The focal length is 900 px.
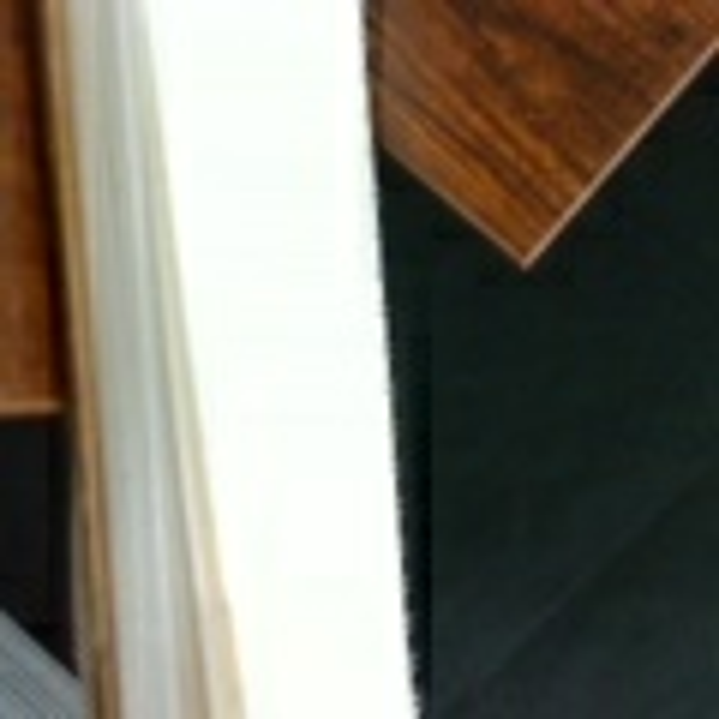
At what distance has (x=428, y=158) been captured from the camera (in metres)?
0.209

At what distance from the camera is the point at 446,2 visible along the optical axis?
208 mm

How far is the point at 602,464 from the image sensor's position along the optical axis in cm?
48.2

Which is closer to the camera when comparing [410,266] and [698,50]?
[698,50]

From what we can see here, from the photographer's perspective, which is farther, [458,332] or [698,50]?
[458,332]

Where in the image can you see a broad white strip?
(272, 362)

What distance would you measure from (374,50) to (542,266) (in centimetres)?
27.2

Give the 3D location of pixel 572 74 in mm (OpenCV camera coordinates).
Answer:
(41, -69, 203)

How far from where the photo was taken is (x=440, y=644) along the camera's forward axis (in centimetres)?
52.1

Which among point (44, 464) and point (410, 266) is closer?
point (410, 266)

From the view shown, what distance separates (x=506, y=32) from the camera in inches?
8.06

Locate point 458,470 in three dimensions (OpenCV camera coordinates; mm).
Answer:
(39, 46, 502)

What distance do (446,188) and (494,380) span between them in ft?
0.937

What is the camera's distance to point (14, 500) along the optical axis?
601 mm

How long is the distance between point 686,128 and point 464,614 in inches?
11.11

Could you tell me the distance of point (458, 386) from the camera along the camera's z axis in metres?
0.494

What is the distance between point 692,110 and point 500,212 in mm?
283

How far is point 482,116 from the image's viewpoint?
0.207 metres
